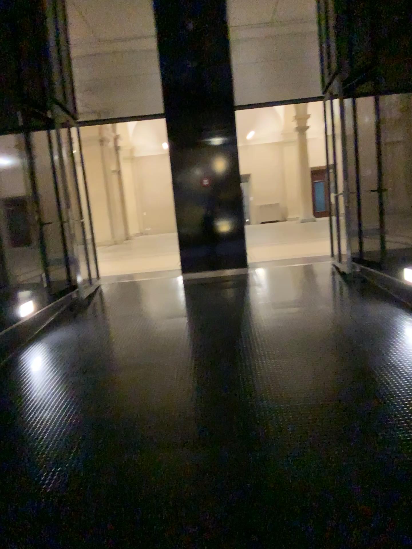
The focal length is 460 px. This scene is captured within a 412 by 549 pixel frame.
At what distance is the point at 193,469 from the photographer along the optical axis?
234 centimetres

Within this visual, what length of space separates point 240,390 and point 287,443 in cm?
72

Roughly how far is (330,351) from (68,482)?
220cm

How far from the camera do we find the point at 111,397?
3242mm

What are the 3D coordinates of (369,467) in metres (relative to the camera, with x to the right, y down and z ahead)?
(0.80, 0.97, 2.22)

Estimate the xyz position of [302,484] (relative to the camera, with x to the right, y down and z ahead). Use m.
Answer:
(0.45, 1.01, 2.13)

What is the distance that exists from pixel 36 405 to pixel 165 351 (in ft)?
3.89

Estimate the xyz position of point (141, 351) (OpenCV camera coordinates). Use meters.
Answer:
(-0.56, 0.74, 4.05)

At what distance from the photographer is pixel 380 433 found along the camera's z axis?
2.52 meters

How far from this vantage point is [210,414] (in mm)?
2889

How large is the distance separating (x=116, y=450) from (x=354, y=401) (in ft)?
4.91

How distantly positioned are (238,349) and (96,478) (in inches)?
70.9

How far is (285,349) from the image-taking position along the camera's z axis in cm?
376

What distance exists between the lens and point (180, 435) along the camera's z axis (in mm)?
2682

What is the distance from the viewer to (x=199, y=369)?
3598 millimetres

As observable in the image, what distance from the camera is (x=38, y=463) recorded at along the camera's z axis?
2.51m

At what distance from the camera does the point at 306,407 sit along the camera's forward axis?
286 centimetres
